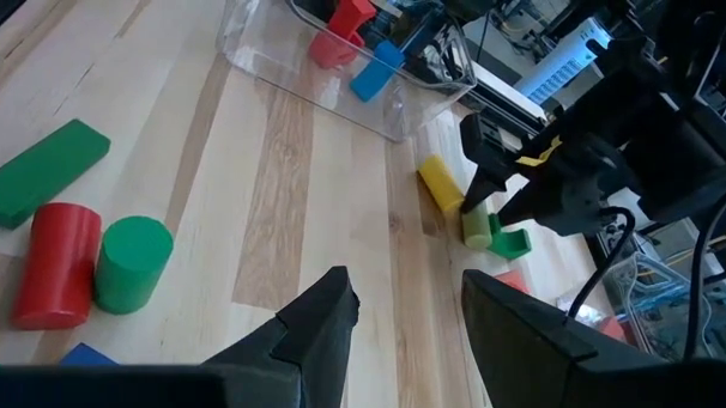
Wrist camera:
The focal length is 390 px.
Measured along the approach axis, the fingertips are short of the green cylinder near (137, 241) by 7.1 cm.
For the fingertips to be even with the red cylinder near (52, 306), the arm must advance 5.6 cm.
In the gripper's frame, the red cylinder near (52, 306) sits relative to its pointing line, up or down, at 4.6 cm down.
